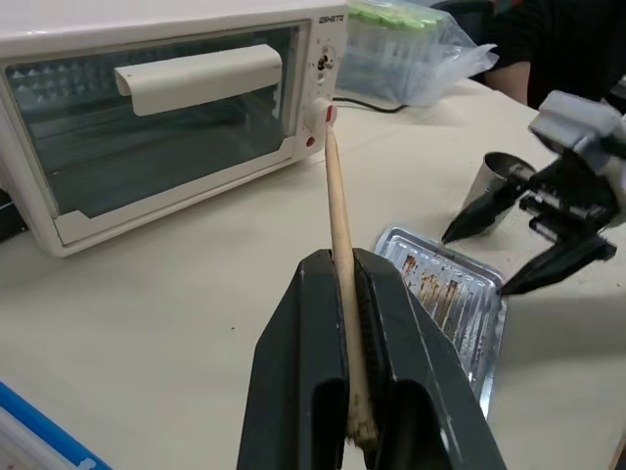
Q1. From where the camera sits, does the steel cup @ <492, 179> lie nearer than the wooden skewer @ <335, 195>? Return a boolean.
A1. False

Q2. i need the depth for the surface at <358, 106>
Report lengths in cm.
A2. 64.2cm, roughly.

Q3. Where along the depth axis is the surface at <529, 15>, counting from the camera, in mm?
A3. Depth: 967mm.

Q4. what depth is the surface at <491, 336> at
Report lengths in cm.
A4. Somewhere near 33.4cm.

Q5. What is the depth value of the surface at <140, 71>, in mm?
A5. Depth: 254mm.

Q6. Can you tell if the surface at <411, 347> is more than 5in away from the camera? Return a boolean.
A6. False

